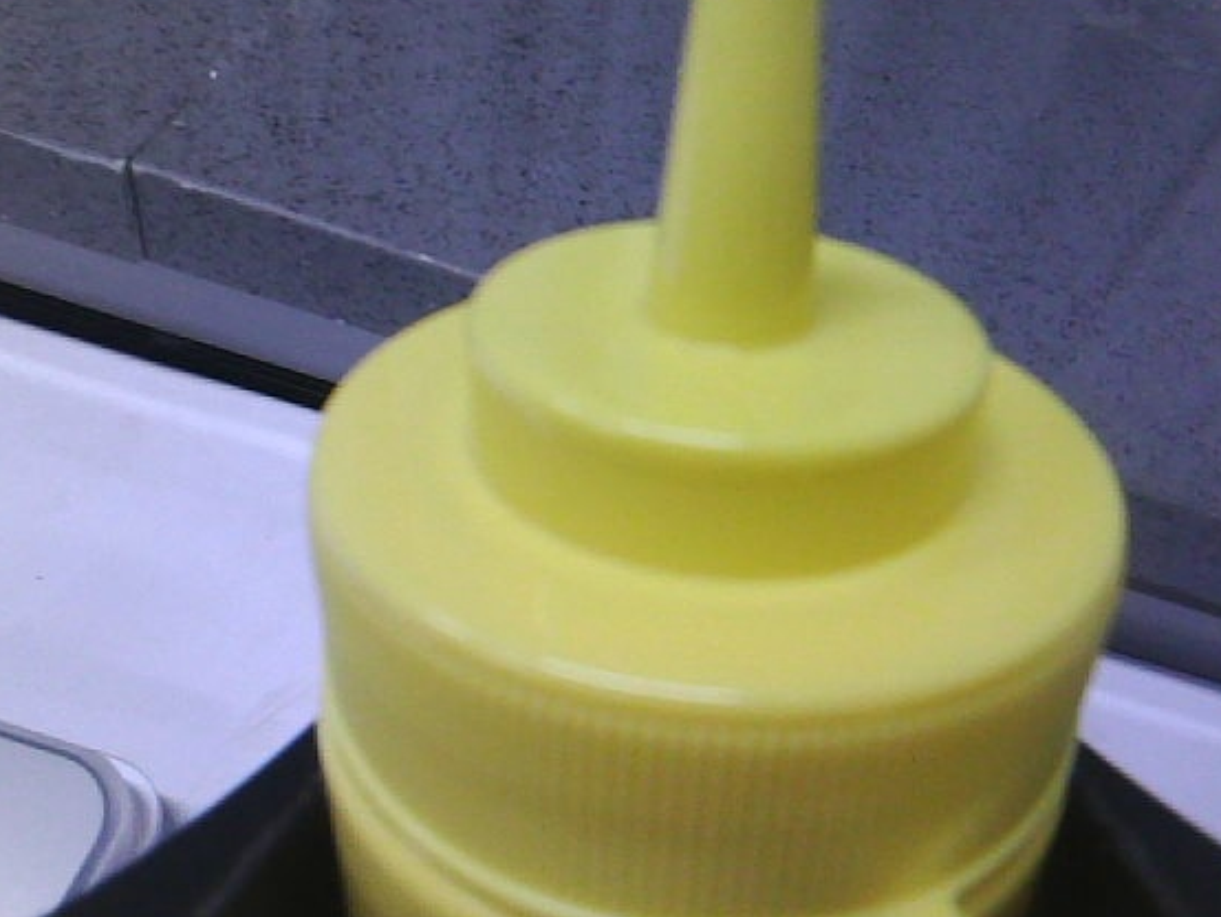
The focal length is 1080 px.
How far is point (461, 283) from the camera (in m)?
0.353
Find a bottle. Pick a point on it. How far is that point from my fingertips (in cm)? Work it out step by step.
Where the fingertips would meet: at (704, 768), depth ≈ 11.7 cm
Bottle: at (719, 567), depth ≈ 6.9 cm
Ahead = object depth - fingertip depth = 6.9 - 11.7 = -4.8 cm
Right of the fingertips ≈ 0.0 cm
Down from the fingertips ≈ -2.6 cm
Straight-line distance = sqrt(ahead^2 + right^2 + down^2) = sqrt((-4.8)^2 + 0.0^2 + (-2.6)^2) = 5.5 cm
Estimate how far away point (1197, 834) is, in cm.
8.4
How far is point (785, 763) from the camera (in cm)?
6.3
